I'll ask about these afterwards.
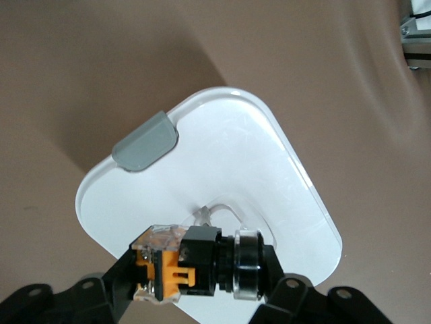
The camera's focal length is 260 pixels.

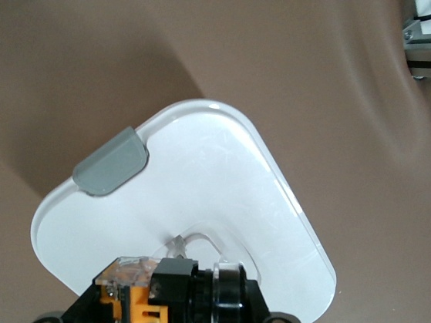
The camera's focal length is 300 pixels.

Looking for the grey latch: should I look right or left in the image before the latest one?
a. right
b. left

b

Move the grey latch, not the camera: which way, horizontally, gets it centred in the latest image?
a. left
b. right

b

